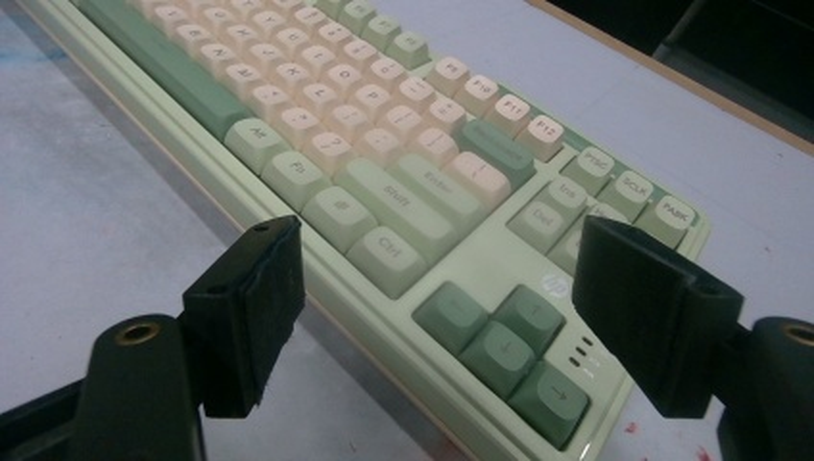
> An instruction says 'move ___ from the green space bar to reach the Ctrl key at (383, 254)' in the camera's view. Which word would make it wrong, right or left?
left
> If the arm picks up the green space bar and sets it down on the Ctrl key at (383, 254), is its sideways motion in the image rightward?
yes
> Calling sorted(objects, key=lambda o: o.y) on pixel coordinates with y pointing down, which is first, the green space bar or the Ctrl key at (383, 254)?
the green space bar
